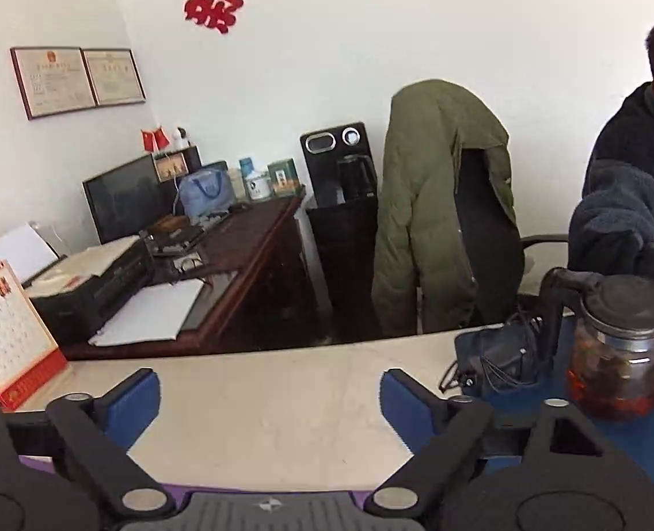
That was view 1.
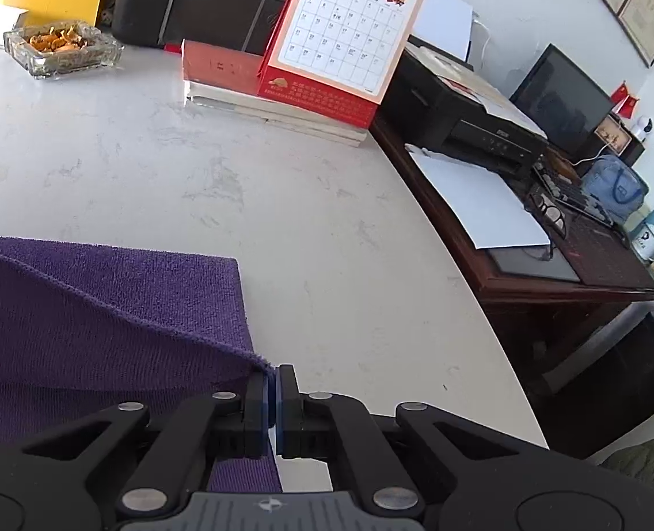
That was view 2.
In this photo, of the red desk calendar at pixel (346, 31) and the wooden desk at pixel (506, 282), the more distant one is the wooden desk.
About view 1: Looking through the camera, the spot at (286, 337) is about 5.8 feet away.
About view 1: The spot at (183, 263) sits 4.2 feet from the camera.
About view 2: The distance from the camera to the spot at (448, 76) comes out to 2.5 feet.
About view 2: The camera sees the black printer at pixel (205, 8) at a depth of 1.8 feet.
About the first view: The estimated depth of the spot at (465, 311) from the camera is 3.4 feet.
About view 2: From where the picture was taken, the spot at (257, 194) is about 1.4 feet away.
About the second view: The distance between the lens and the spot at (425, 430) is 0.3 feet.
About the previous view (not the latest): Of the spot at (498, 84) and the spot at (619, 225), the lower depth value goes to the spot at (619, 225).
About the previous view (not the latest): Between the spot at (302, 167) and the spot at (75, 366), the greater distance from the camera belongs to the spot at (302, 167).
